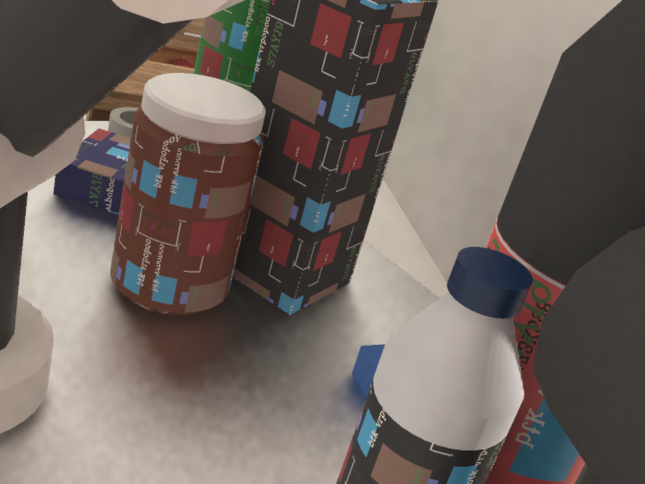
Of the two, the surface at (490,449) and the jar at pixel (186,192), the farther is the jar at pixel (186,192).
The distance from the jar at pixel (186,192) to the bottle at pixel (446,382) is 8.4 inches.
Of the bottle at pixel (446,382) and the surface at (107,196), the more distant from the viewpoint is the surface at (107,196).
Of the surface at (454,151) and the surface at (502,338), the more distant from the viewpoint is the surface at (454,151).
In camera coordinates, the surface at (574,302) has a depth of 11.2 inches.
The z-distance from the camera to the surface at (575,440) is 11.4 inches.
